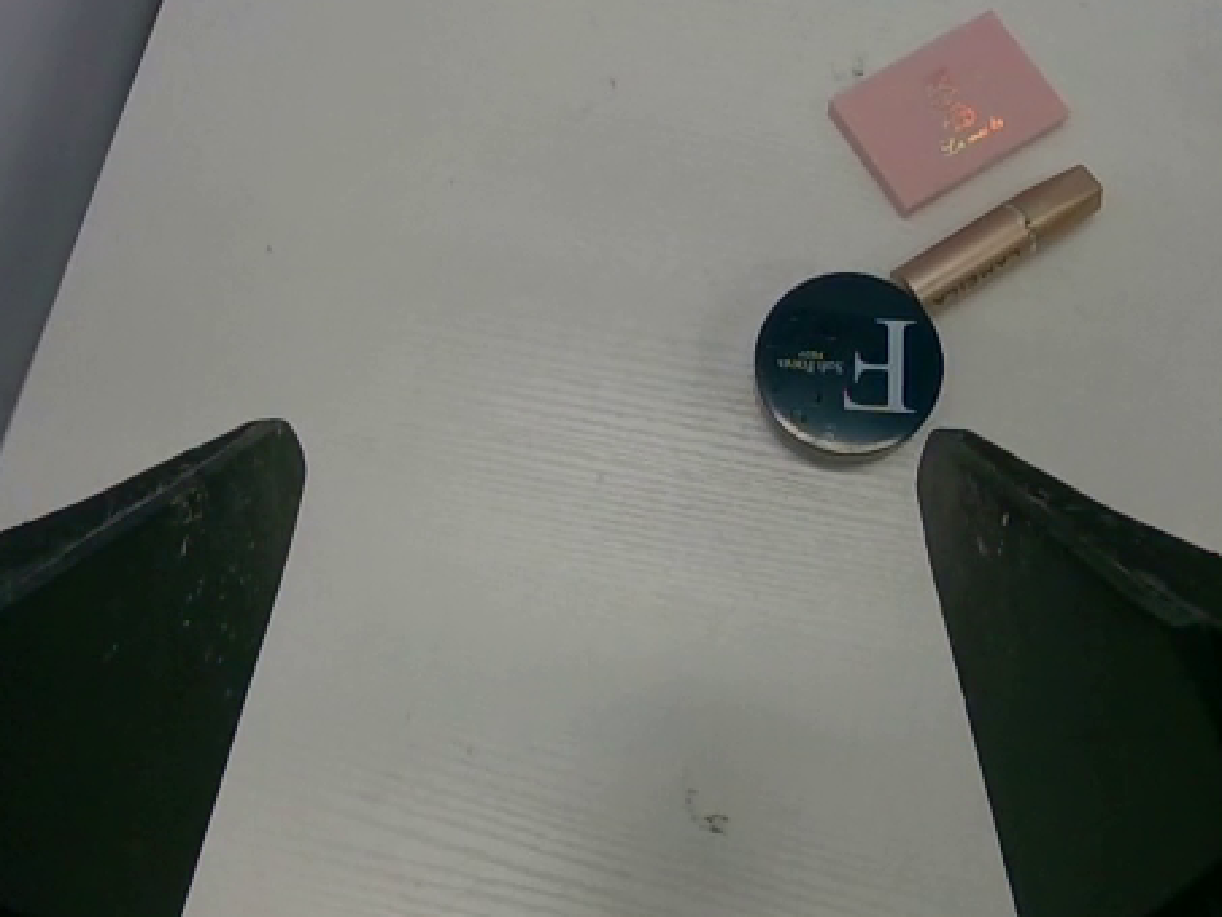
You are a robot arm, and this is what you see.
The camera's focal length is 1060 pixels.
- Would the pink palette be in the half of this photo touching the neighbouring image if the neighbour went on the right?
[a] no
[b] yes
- b
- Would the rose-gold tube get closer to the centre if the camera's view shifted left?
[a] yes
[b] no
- b
